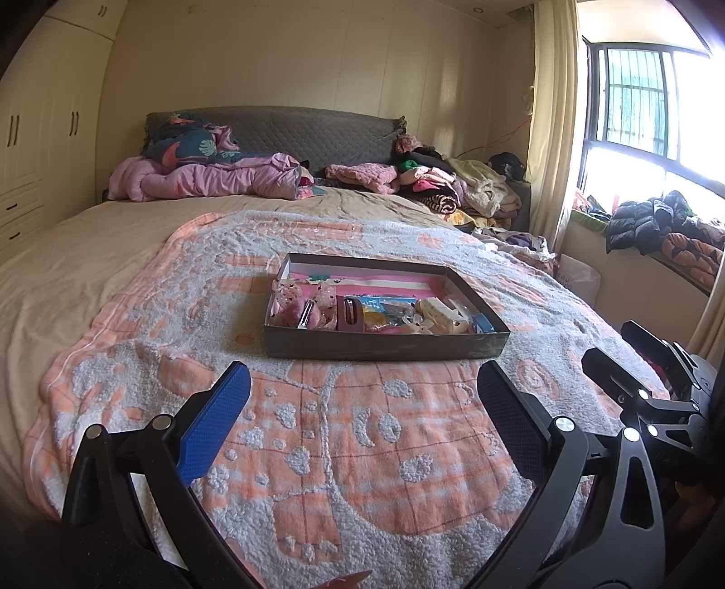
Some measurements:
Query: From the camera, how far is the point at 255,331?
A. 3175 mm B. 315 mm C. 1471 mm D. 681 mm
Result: B
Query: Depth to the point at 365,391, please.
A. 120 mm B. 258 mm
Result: B
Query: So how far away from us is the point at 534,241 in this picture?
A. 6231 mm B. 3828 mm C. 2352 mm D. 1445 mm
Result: D
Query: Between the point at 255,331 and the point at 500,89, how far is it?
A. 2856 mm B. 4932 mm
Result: A
